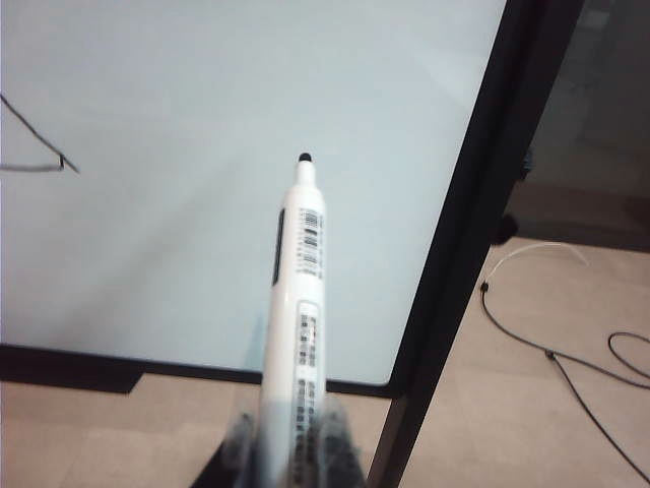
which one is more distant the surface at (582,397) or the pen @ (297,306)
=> The surface at (582,397) is further away.
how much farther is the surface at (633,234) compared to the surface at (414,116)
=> Roughly 2.060 metres.
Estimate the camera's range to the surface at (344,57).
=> Roughly 0.273 metres from the viewpoint.
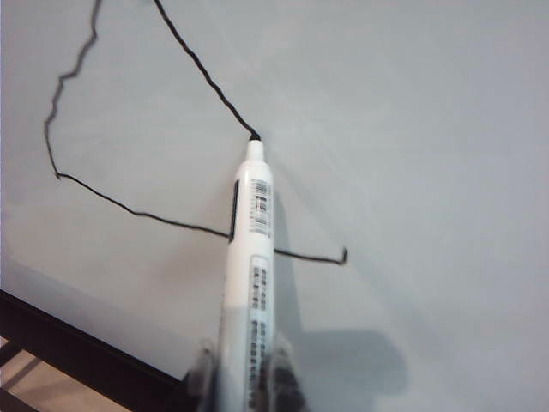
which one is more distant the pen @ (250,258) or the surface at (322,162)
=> The surface at (322,162) is further away.
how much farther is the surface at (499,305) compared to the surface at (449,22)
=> Roughly 0.041 metres.
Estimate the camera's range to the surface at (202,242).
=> Roughly 0.224 metres from the viewpoint.
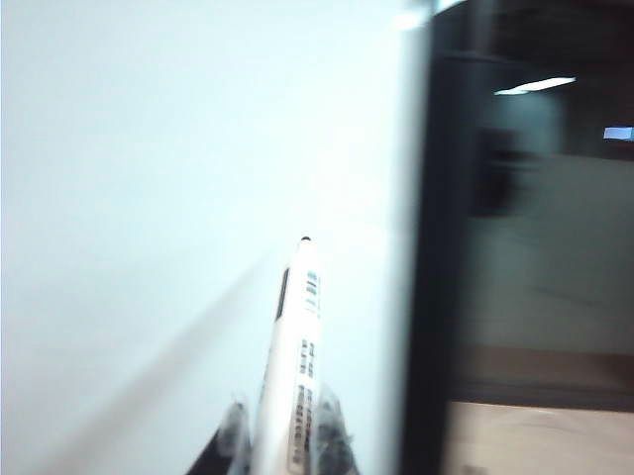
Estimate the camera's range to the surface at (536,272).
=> Roughly 2.306 metres from the viewpoint.
